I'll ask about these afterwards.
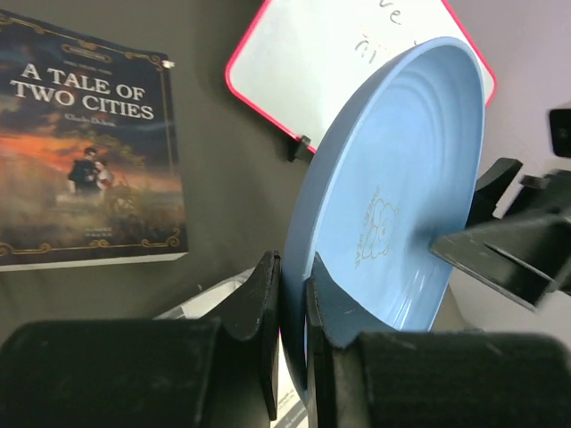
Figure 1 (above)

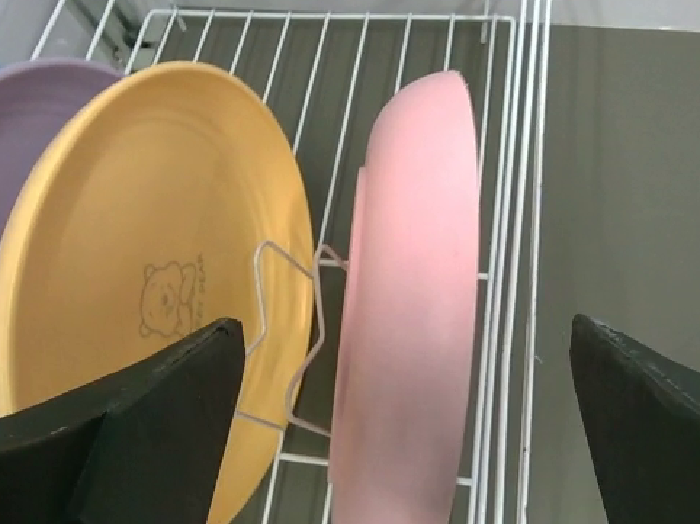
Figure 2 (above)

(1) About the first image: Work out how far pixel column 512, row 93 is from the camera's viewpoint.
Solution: 60.9 centimeters
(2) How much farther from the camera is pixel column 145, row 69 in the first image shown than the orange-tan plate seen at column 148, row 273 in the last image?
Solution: 10.6 centimeters
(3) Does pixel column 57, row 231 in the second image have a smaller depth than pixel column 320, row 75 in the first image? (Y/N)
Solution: Y
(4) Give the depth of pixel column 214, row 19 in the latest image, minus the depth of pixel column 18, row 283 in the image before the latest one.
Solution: 20.2 centimeters
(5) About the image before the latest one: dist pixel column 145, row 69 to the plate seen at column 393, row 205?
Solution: 28.5 centimeters
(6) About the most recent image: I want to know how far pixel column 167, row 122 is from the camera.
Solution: 23.6 centimeters
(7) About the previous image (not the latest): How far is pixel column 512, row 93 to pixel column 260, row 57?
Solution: 47.1 centimeters
